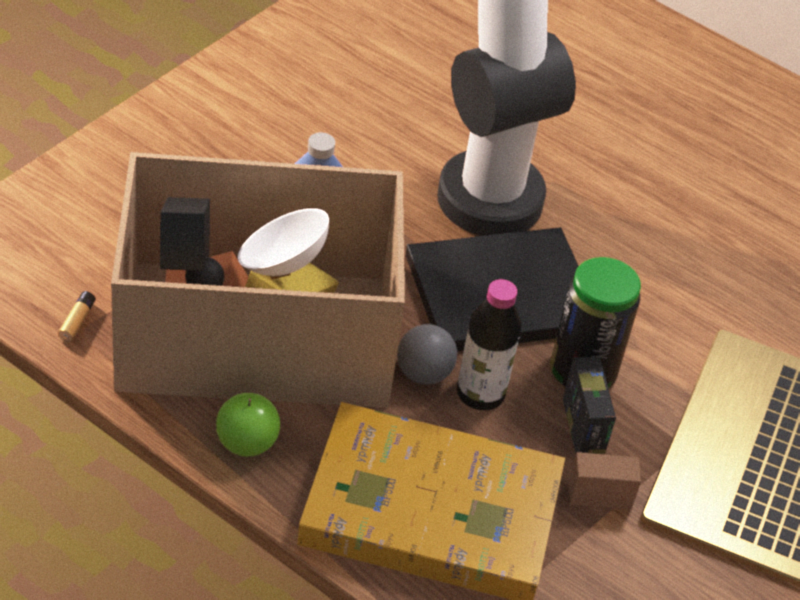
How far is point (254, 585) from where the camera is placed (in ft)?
8.00

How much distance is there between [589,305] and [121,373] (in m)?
0.51

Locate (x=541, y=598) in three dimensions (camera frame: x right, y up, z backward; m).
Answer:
(0.143, -0.303, -1.734)

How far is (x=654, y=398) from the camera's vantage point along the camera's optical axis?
1.94m

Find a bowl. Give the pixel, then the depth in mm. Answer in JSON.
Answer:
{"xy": [285, 243], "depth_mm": 1870}

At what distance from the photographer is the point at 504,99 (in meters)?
1.94

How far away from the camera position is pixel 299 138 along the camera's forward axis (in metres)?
2.18

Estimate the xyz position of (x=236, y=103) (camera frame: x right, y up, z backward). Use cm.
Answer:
(-21.1, 25.4, -221.1)

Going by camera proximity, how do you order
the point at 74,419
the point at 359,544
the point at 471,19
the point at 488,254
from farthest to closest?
the point at 74,419 > the point at 471,19 > the point at 488,254 > the point at 359,544

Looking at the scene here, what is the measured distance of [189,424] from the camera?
184.0 centimetres

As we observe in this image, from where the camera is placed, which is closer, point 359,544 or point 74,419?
point 359,544

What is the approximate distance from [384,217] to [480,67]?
7.94 inches

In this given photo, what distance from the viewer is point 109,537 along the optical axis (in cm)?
246.8

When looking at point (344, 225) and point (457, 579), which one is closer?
point (457, 579)

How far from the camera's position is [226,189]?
6.262 ft

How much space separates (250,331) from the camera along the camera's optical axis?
1.79 m

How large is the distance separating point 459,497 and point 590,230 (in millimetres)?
486

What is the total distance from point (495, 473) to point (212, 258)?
1.262 ft
